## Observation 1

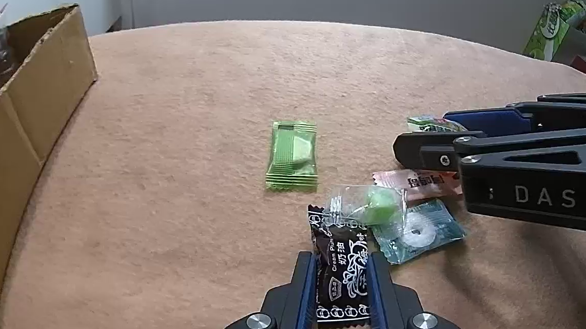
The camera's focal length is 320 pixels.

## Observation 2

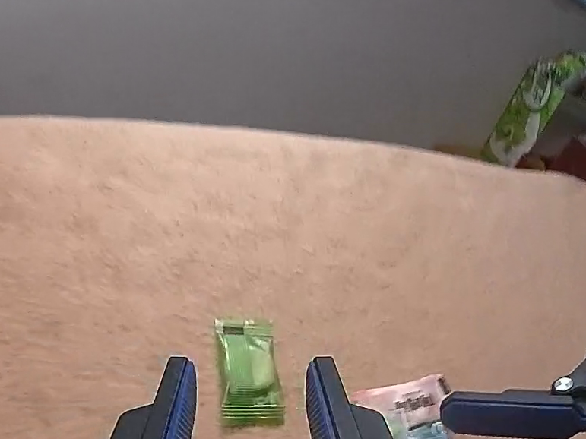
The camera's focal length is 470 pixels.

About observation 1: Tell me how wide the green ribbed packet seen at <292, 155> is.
The green ribbed packet seen at <292, 155>: about 23 mm.
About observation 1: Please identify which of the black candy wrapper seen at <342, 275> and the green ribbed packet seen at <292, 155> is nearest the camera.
The black candy wrapper, it seems.
